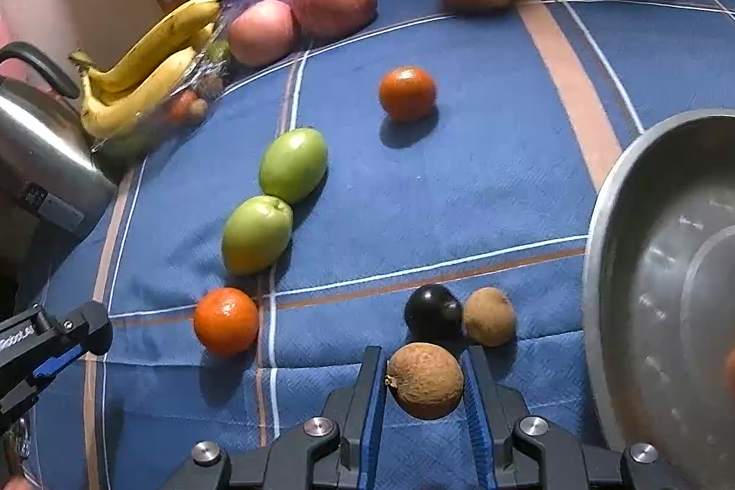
**Question:** Would an on-camera flash light the brown fuzzy fruit at pixel (423, 377) more strongly than the dark fruit at pixel (433, 312)? Return JSON.
**Answer:** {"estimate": "yes"}

**Question:** Would panning the wrist camera slightly left bring the metal bowl at pixel (723, 236) nearer the image centre? Return JSON.
**Answer:** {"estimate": "no"}

**Question:** Suppose a laser rangefinder on the camera measures both. Which reflection returns sooner, the dark fruit at pixel (433, 312) or the brown fuzzy fruit at pixel (423, 377)? Return JSON.
**Answer:** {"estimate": "the brown fuzzy fruit"}

